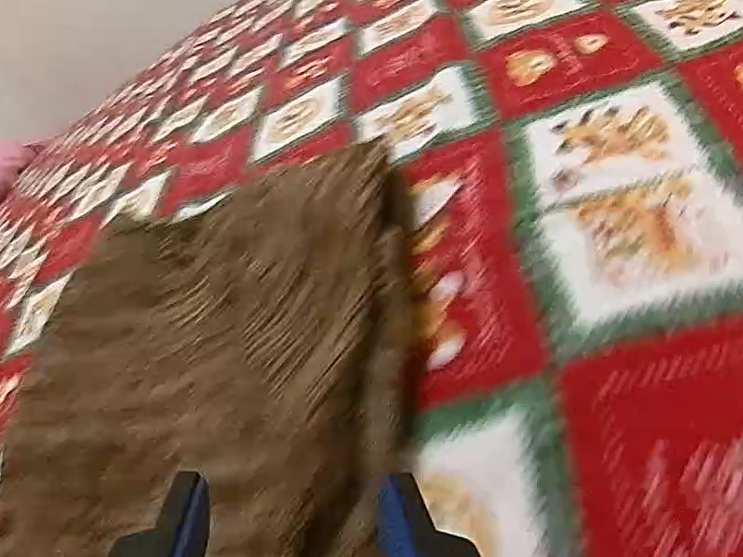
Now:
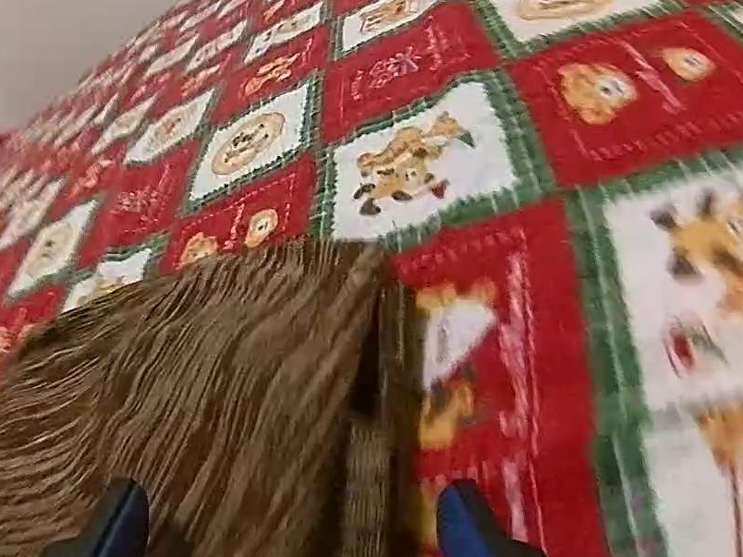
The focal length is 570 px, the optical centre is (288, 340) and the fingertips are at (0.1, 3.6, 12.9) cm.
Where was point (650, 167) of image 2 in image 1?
[557, 103]
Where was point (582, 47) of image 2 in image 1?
[525, 40]
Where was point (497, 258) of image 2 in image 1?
[462, 160]
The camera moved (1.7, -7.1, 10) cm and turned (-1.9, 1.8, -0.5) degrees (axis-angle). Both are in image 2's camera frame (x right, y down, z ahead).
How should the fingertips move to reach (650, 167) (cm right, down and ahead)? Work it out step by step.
Same point in image 1: (557, 103)
Lens distortion: large, but it mostly cancels out here
Without the rotation = (557, 103) rotated by (1.9, -1.8, 0.5) degrees = (541, 86)
Shift in x = 541 - 650 = -109 px
Pixels from centre = 541 - 288 = 253 px
Depth = (focal length × move right - pixels from centre × move ahead) / shift = (570 × 1.7 - 253 × 10) / (-109) = (969 - 2530) / (-109) = -1561 / (-109) = 14.3 cm
Right of the camera ≈ 11.1 cm
Down from the camera ≈ -5.3 cm
Offset = (right, down, depth) - fingertips = (11.1, -5.3, 14.3) - (0.1, 3.6, 12.9) = (11.0, -8.9, 1.4) cm
Between the fingers? no
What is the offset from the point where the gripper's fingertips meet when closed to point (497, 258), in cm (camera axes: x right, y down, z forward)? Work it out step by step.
Same point in image 1: (462, 160)
Lens distortion: too large to triangulate
Depth ≈ 15.3 cm
Right of the camera ≈ 5.9 cm
Down from the camera ≈ -2.4 cm
Offset = (right, down, depth) - fingertips = (5.9, -2.4, 15.3) - (0.1, 3.6, 12.9) = (5.8, -6.0, 2.4) cm
Between the fingers? no
